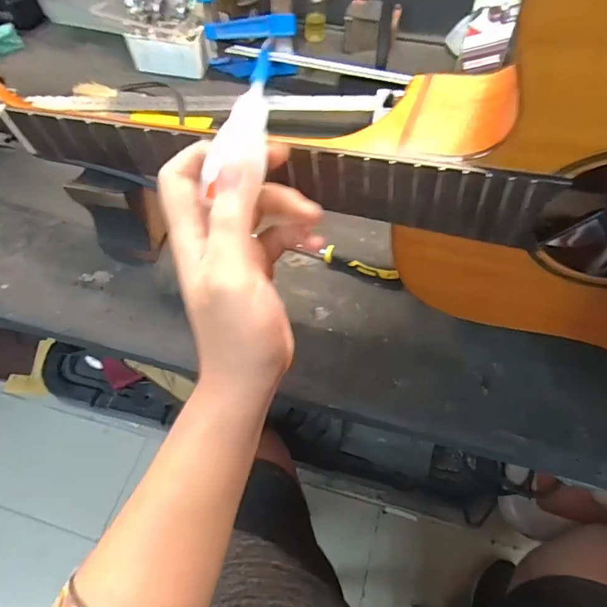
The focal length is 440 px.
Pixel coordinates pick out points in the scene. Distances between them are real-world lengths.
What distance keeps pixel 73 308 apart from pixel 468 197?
0.385 meters

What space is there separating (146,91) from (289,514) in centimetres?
58.2

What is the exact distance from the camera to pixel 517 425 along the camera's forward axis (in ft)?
1.278

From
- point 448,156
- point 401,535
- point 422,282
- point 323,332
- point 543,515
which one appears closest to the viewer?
point 448,156

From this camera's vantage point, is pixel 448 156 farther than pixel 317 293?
No

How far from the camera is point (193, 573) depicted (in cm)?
29.7

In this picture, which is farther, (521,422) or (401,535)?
(401,535)

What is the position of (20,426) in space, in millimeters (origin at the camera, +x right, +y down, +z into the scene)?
(-792, 343, 1239)

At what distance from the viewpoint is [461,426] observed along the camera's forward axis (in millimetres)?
394

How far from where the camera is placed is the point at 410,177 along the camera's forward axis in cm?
29.1

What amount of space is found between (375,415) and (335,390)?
0.140ft

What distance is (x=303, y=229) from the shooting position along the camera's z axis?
0.308 metres

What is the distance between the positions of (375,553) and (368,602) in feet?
0.315

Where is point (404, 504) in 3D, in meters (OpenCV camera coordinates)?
(0.238, 0.473, 1.034)

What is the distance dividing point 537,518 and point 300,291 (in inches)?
20.92

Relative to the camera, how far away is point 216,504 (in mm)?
296

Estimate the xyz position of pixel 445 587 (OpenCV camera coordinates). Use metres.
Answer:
(0.309, 0.615, 0.947)

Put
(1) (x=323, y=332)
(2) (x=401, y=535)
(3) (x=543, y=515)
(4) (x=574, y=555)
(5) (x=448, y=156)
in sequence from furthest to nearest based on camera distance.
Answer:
1. (2) (x=401, y=535)
2. (3) (x=543, y=515)
3. (4) (x=574, y=555)
4. (1) (x=323, y=332)
5. (5) (x=448, y=156)

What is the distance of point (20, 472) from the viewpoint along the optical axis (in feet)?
4.029

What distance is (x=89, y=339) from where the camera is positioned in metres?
0.445

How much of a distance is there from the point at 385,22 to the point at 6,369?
1.248 meters

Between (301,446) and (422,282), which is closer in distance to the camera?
(422,282)

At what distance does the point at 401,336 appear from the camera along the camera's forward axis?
1.394 ft
